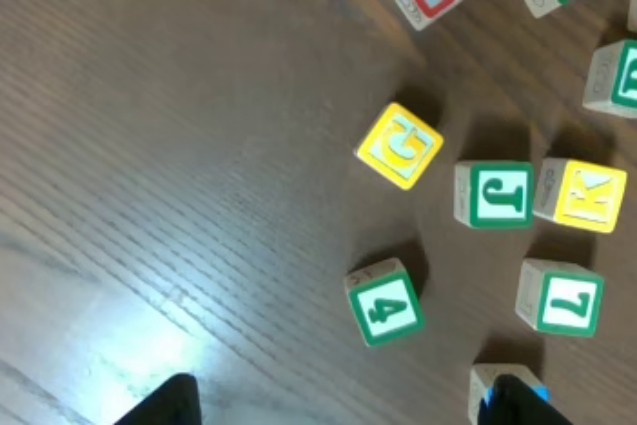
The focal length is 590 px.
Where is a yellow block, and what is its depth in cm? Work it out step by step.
Position in the image: (400, 146)
Endpoints: (380, 173), (419, 119)
Span in pixels = √((419 - 380)² + (173 - 119)²) = 67 px
True span ≈ 3.0 cm
Distance = focal length · true span / span in pixels = 590 · 3.0 / 67 = 26.4 cm
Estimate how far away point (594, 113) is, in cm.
30.0
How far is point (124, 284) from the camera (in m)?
0.300
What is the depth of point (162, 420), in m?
0.080
